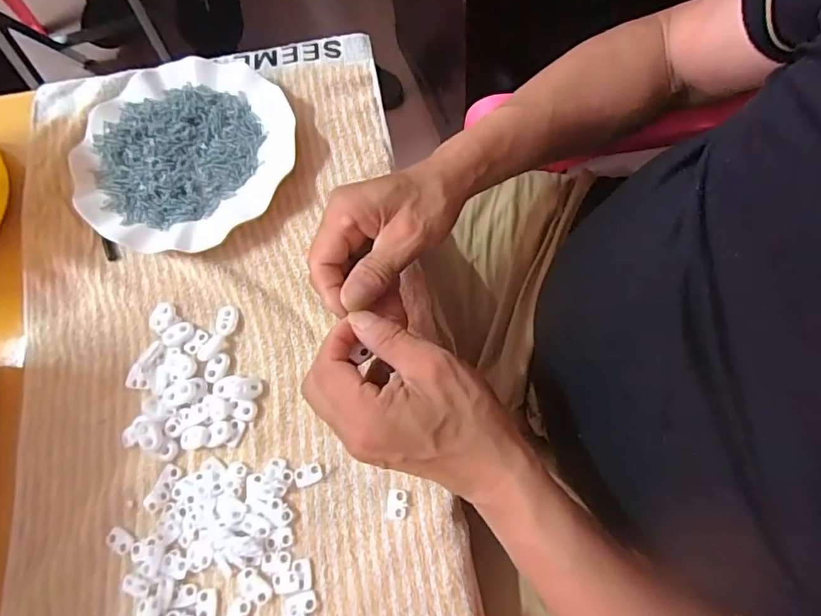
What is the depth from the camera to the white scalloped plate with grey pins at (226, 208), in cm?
42.9
